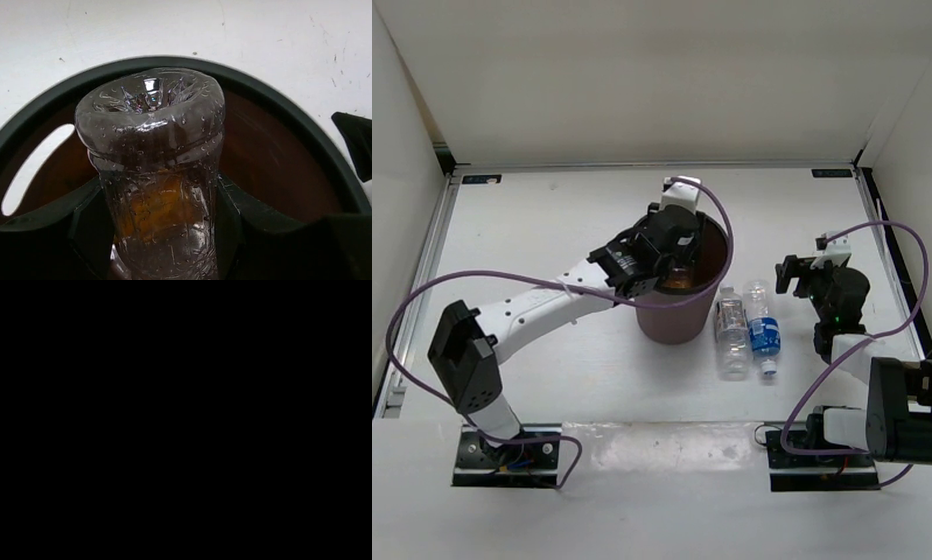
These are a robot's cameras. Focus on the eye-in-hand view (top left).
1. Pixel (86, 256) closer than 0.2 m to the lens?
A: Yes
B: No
A
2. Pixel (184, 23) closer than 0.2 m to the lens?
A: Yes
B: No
B
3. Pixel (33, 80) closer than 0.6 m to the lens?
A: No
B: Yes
B
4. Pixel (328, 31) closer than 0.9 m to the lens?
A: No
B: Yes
B
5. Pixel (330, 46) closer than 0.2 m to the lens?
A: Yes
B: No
B
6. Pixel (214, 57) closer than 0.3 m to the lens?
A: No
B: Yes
A
